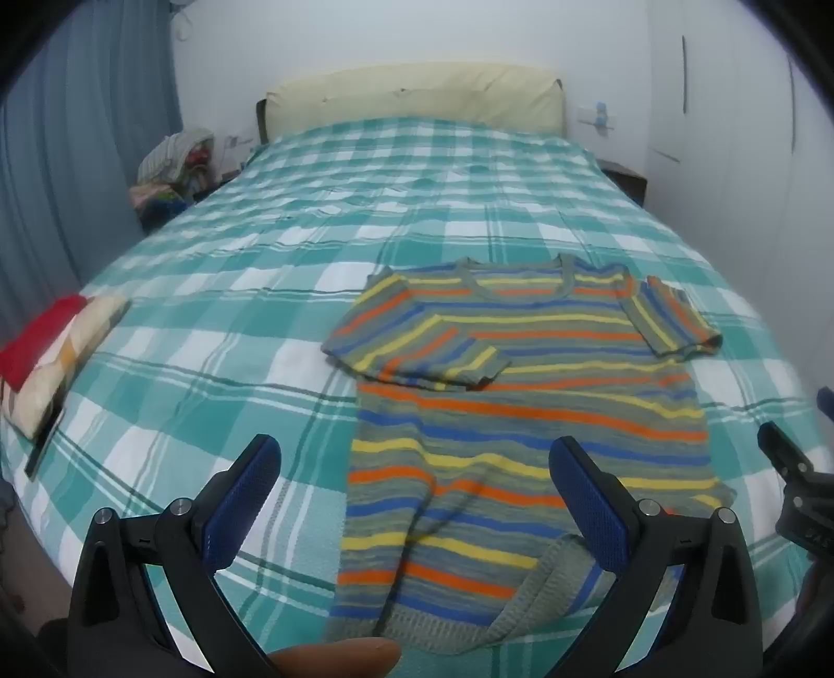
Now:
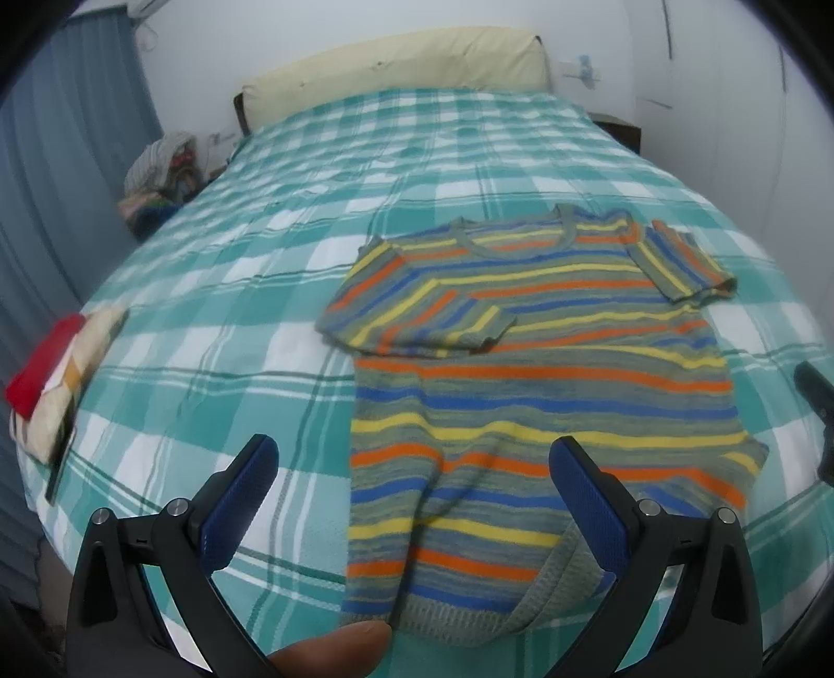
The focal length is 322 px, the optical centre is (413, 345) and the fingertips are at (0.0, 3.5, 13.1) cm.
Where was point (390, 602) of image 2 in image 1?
[379, 608]
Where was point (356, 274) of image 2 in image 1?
[364, 302]
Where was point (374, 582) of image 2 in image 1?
[366, 589]
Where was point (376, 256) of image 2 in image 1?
[385, 287]
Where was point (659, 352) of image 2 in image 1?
[640, 402]
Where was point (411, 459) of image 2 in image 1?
[406, 480]
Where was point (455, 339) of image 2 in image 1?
[454, 374]
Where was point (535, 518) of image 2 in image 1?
[516, 541]
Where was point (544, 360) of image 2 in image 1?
[534, 401]
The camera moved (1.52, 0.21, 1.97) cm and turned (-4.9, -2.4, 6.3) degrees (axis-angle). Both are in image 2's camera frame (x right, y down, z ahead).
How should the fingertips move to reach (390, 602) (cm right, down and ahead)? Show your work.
Same point in image 1: (379, 608)
Lens distortion: too large to triangulate
Depth by eye ≈ 13.6 cm
Right of the camera ≈ -1.3 cm
Down from the camera ≈ 14.2 cm
From the fingertips = (right, down, depth) − fingertips = (-1.3, 14.2, 13.6) − (0.0, 3.5, 13.1) = (-1.3, 10.7, 0.5) cm
Between the fingers? no
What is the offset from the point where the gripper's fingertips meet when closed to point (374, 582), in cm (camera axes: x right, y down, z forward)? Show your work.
Same point in image 1: (366, 589)
Lens distortion: too large to triangulate
Depth by eye ≈ 14.4 cm
Right of the camera ≈ -2.2 cm
Down from the camera ≈ 13.3 cm
From the fingertips = (right, down, depth) − fingertips = (-2.2, 13.3, 14.4) − (0.0, 3.5, 13.1) = (-2.2, 9.8, 1.3) cm
Between the fingers? no
